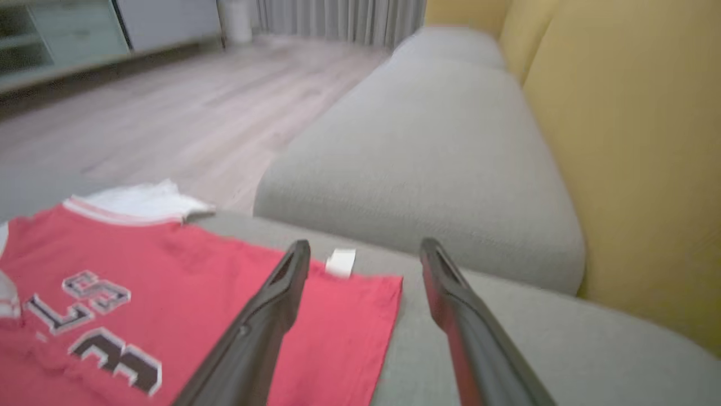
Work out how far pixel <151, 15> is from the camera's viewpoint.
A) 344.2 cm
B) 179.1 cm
B)
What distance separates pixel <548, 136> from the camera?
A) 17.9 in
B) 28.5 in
B)
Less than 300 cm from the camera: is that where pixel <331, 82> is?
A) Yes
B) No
A)
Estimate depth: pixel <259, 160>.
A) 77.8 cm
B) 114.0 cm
B)
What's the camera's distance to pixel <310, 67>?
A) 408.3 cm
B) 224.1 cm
B)
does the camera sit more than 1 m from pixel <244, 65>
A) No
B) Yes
B)
